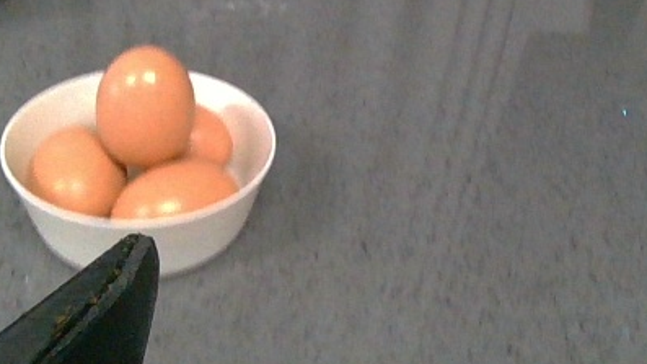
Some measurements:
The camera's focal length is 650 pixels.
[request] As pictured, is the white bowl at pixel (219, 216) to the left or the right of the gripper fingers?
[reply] left
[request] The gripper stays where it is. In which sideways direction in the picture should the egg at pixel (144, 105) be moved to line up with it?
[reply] right
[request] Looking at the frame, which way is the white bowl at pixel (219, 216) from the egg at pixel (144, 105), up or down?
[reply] down
